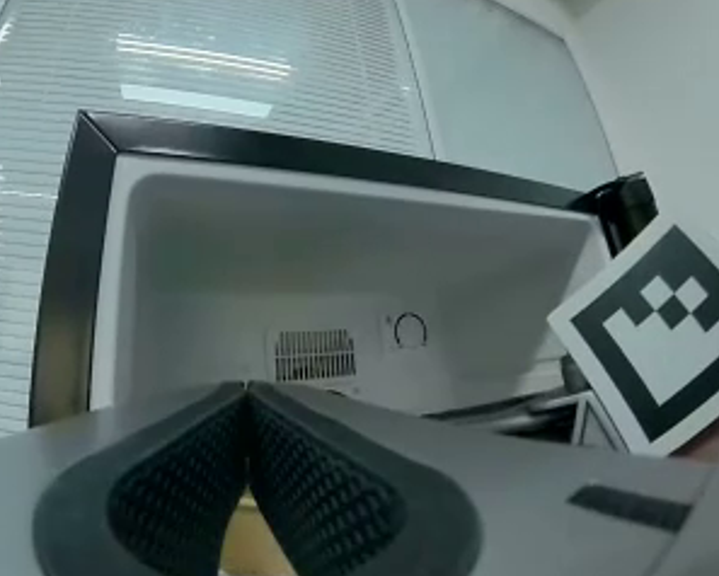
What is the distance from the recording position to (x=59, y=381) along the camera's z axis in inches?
3.97

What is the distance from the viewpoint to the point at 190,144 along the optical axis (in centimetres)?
14.1

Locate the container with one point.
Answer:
(248,538)

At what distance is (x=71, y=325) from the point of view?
105 millimetres

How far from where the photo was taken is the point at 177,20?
0.612 metres

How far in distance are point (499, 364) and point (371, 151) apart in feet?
0.997

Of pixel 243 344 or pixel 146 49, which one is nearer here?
pixel 243 344

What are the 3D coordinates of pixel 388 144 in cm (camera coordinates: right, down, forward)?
(8.1, -33.8, 85.3)

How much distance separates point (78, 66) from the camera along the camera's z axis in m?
0.493

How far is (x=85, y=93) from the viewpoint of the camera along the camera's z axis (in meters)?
0.502

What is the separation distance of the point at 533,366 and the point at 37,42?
3.280 feet

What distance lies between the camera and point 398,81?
2.980ft

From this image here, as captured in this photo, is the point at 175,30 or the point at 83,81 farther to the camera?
the point at 175,30

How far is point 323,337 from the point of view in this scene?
1.279 ft

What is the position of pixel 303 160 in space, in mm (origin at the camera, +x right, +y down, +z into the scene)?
(-25, -62, 172)

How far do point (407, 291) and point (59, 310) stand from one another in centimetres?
38.4

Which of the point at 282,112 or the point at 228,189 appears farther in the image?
the point at 282,112

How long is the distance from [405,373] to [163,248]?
313 millimetres
